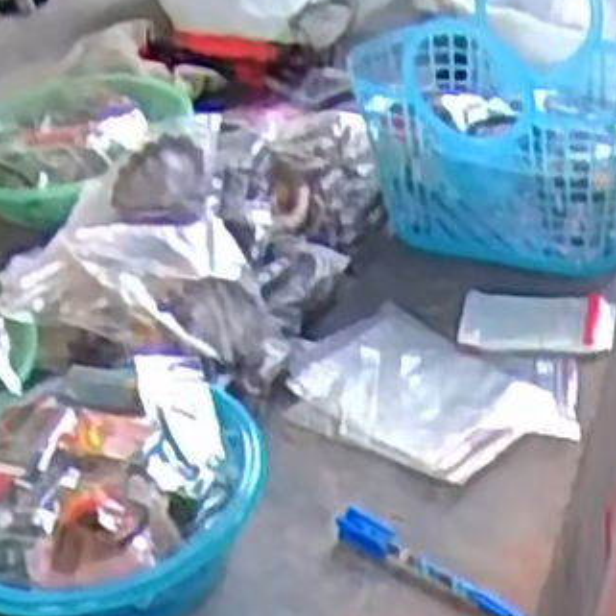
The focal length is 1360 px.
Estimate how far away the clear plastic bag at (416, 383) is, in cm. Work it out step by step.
Edges: (321, 340), (575, 440)
Real size ≈ 21.0 cm
Size in the image = √((575 - 321)² + (440 - 340)²) = 273 px
Distance from the camera = focal length · real size / size in the image = 1360 · 21.0 / 273 = 104.6 cm
